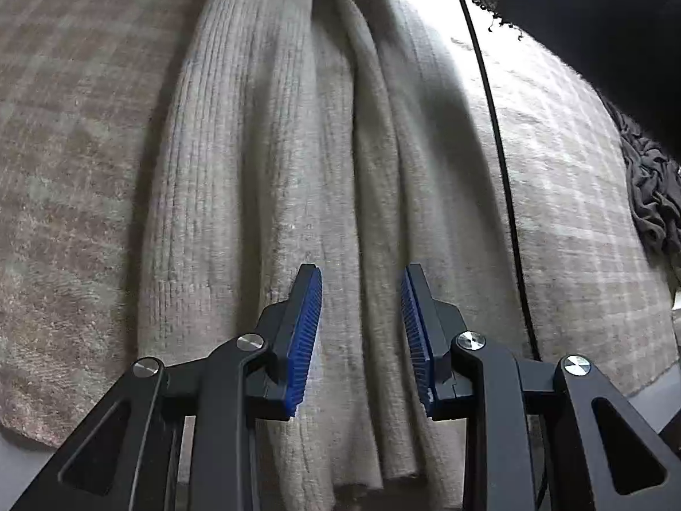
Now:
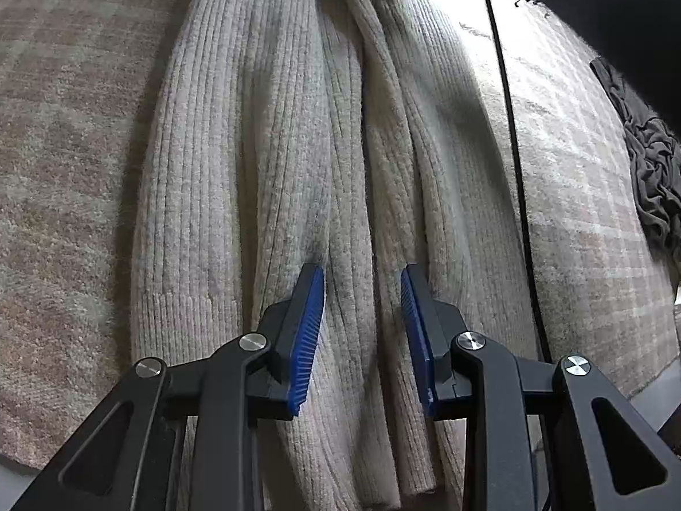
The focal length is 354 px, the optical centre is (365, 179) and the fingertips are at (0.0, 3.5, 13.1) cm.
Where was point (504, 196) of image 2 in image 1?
[489, 201]
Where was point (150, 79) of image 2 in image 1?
[161, 94]
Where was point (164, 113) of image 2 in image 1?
[174, 125]
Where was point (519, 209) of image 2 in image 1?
[506, 214]
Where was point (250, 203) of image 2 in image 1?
[249, 204]
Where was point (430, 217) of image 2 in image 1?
[412, 218]
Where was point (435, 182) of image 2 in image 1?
[417, 186]
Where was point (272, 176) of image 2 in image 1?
[270, 181]
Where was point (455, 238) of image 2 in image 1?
[435, 237]
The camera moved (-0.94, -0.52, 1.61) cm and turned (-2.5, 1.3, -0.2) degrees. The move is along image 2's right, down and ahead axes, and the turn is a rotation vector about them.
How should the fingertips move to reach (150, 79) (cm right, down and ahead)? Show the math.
In image 1: (161, 94)
Lens distortion: too large to triangulate
Estimated depth ≈ 15.2 cm
Right of the camera ≈ -11.1 cm
Down from the camera ≈ -5.1 cm
From the fingertips = (right, down, depth) − fingertips = (-11.1, -5.1, 15.2) − (0.0, 3.5, 13.1) = (-11.1, -8.6, 2.1) cm
Between the fingers? no
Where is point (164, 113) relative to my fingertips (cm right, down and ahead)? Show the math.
In image 1: (174, 125)
Lens distortion: too large to triangulate
Estimated depth ≈ 11.5 cm
Right of the camera ≈ -7.5 cm
Down from the camera ≈ -2.4 cm
From the fingertips = (right, down, depth) − fingertips = (-7.5, -2.4, 11.5) − (0.0, 3.5, 13.1) = (-7.5, -5.9, -1.6) cm
Between the fingers? no
